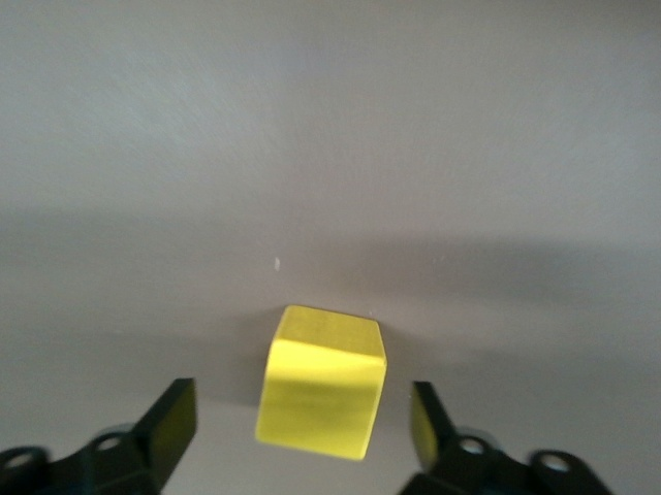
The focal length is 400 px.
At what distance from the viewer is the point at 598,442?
21.9 centimetres

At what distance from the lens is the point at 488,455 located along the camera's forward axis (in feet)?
0.339

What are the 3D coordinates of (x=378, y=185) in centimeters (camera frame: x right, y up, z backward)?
(2.3, 3.2, -20.0)

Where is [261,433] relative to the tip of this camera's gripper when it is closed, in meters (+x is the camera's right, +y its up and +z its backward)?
(-0.020, -0.021, -0.010)

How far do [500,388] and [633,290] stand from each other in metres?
0.085

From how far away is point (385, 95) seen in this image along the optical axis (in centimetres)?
19.2

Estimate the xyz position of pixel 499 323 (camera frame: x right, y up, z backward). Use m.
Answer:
(0.087, -0.039, -0.210)

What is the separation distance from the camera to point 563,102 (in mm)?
190

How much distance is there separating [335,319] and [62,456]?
0.185m

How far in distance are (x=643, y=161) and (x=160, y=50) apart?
0.242 m

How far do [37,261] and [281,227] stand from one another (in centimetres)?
13.4

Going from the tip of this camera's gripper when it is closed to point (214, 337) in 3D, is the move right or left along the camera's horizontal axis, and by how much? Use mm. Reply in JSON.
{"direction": "left", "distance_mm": 54}

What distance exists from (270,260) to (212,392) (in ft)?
0.274

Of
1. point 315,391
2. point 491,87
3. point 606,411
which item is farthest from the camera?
point 606,411

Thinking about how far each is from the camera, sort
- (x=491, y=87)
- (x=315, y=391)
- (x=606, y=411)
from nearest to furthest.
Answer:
1. (x=315, y=391)
2. (x=491, y=87)
3. (x=606, y=411)

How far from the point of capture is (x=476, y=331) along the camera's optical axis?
0.211 metres

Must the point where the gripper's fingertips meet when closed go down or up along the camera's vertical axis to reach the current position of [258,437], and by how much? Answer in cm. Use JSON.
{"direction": "down", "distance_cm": 2.3}

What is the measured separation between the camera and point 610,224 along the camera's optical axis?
0.652ft

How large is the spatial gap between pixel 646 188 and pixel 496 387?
12.6cm

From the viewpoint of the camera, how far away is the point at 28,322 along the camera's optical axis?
220mm

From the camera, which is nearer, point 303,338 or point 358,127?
point 303,338

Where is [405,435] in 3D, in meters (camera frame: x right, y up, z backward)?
(0.040, -0.105, -0.223)

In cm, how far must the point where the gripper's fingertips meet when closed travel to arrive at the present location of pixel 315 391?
0.6

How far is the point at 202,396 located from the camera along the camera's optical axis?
22.3 cm

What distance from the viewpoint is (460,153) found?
196mm

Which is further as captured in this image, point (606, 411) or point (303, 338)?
point (606, 411)

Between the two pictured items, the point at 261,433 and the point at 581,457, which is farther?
the point at 581,457
